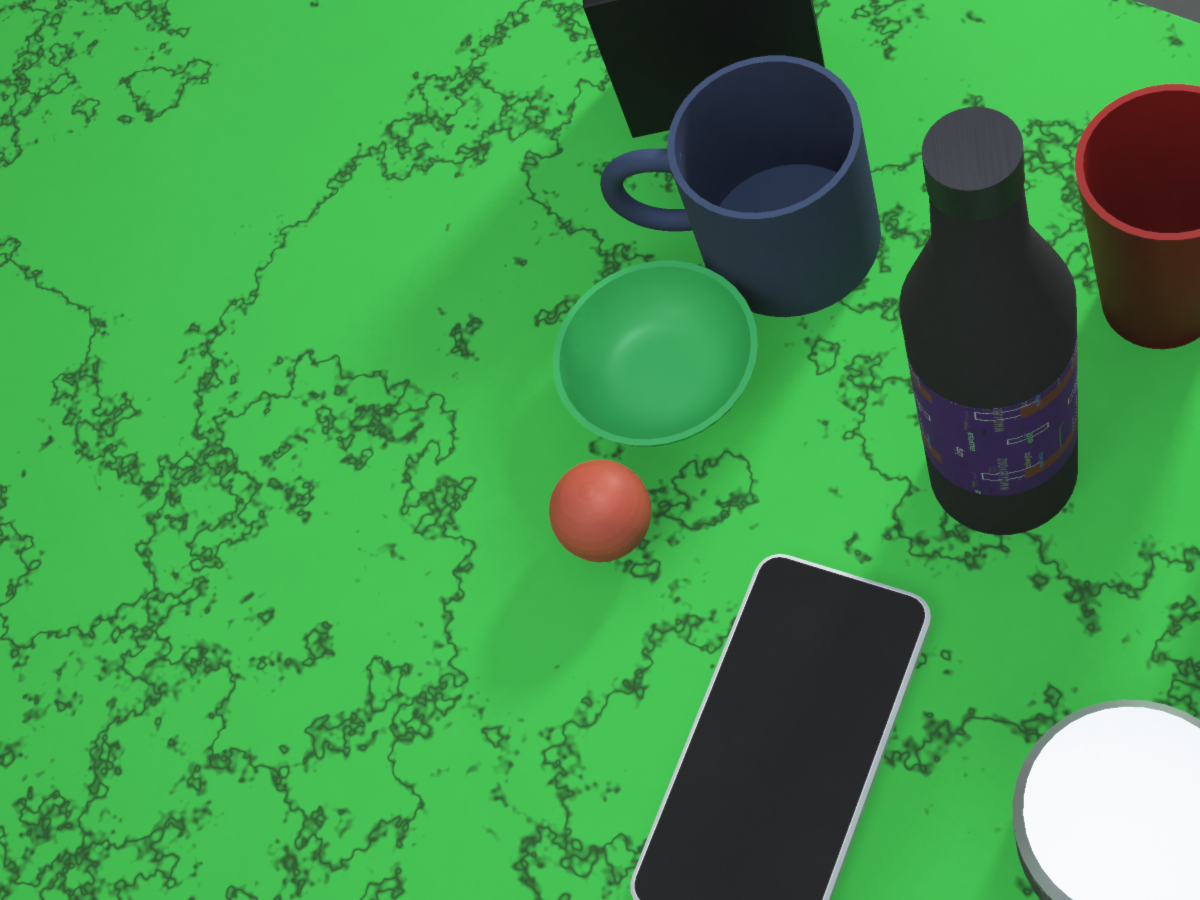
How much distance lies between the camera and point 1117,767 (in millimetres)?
652

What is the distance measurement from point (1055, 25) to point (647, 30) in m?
0.193

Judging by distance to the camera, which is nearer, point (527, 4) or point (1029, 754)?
point (1029, 754)

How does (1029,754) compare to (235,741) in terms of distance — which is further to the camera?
(235,741)

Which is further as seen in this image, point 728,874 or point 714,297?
point 714,297

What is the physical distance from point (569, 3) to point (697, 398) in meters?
0.239

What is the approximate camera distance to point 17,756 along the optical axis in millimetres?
799

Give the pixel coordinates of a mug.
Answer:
(766, 164)

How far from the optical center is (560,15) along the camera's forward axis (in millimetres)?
906

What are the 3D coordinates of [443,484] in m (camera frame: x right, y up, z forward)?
(-0.069, -0.015, 0.807)

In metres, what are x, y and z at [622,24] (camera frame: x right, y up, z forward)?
(0.010, 0.184, 0.790)

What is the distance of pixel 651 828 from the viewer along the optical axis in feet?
2.335

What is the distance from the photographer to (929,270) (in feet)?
1.970

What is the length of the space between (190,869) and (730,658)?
24.2cm

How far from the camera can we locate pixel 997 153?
544 millimetres

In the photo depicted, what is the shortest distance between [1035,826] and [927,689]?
82 millimetres

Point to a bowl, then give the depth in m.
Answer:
[655,353], 0.806 m

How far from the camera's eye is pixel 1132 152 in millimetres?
715

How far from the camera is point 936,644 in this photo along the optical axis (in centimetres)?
72.3
